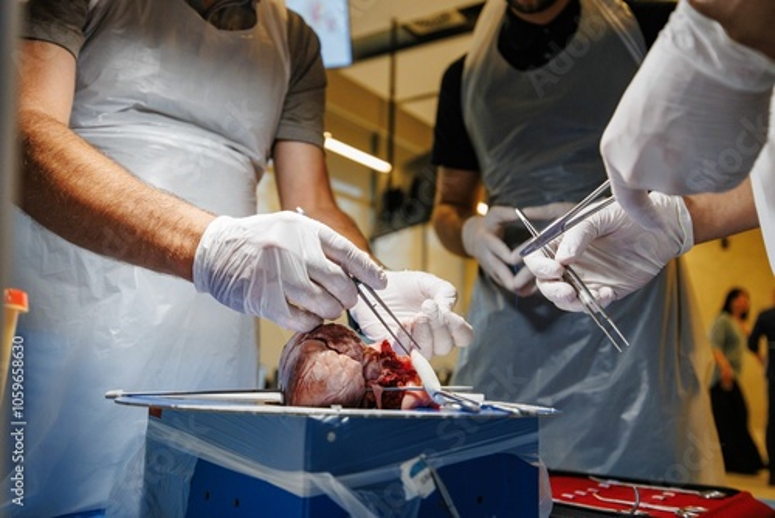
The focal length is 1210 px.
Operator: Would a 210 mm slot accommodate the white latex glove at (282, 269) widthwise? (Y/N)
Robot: Y.
